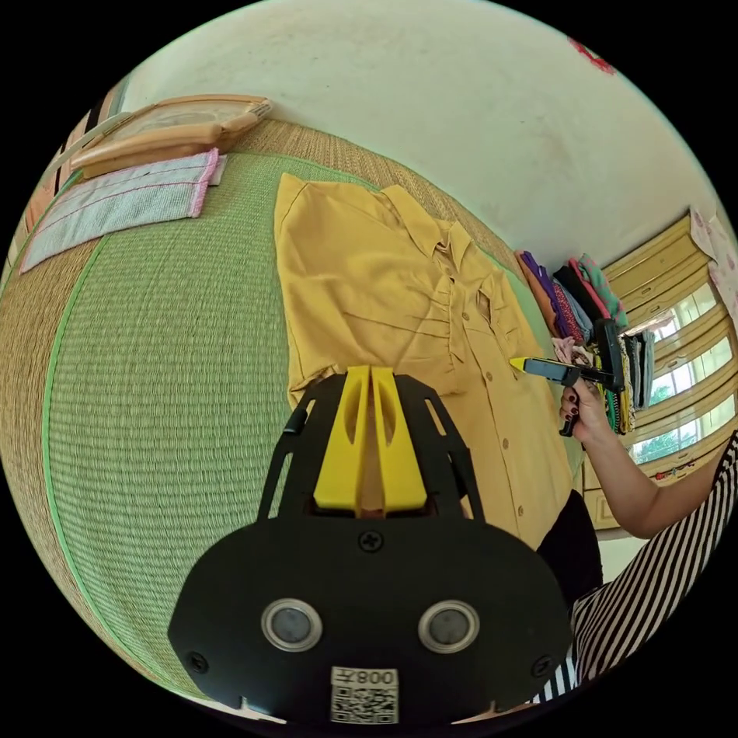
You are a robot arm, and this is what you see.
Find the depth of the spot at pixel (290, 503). 5.8 cm.
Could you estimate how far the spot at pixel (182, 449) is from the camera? 12.8 cm.
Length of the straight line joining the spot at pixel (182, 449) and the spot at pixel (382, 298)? 26.6 cm.
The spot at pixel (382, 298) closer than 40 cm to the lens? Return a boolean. True
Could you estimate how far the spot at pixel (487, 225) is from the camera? 83.5 cm.
